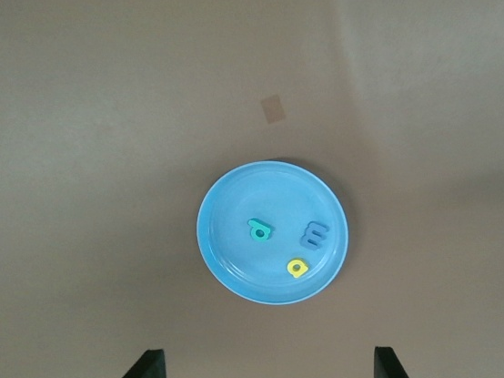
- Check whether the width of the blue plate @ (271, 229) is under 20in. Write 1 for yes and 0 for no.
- 1
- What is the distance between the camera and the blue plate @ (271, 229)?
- 0.47m
